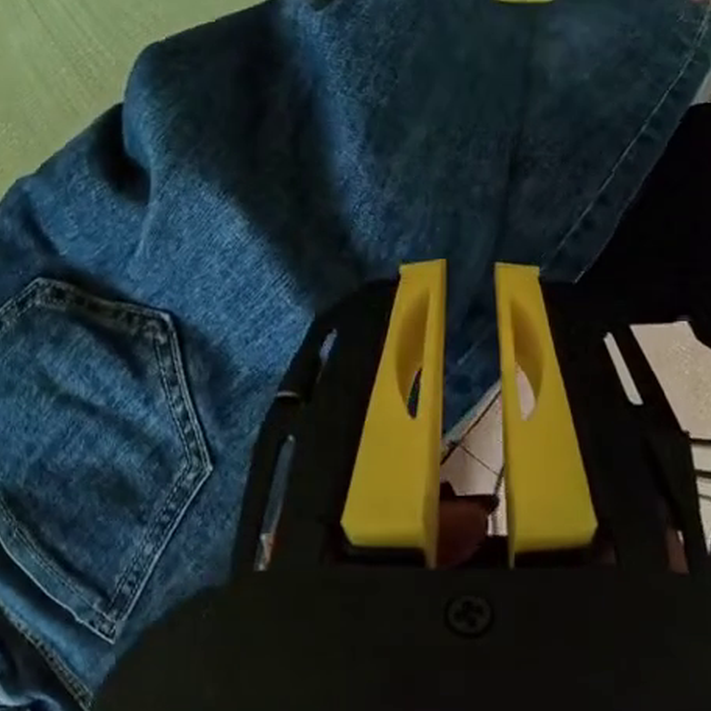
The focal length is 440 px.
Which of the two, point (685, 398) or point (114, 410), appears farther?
point (685, 398)

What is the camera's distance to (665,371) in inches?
32.21

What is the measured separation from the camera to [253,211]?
7.67 inches

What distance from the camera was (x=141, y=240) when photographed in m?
0.198

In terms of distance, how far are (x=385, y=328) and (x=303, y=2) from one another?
231 mm

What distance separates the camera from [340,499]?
75 mm

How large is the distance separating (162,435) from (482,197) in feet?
0.740

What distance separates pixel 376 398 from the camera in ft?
0.288

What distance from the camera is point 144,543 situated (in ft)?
0.729

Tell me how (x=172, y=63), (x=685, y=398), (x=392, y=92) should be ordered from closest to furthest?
1. (x=172, y=63)
2. (x=392, y=92)
3. (x=685, y=398)

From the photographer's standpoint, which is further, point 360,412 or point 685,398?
point 685,398

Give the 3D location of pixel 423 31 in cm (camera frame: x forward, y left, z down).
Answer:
(22.1, -3.2, -19.7)

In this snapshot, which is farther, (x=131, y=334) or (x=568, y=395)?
(x=131, y=334)

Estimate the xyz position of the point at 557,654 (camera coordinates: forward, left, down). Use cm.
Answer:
(4.5, -2.2, 3.9)

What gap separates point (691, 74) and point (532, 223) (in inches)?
9.14

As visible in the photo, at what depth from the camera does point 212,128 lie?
0.611 feet

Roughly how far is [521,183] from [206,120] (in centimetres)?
18.8

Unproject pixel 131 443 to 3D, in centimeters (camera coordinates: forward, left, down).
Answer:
(22.9, 12.3, 5.0)

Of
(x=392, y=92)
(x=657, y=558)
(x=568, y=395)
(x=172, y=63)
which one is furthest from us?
(x=392, y=92)

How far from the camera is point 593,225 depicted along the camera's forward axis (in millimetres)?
233

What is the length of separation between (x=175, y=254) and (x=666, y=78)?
0.382 m

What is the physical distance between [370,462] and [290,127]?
0.689ft

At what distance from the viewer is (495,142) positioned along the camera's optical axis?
0.246 meters
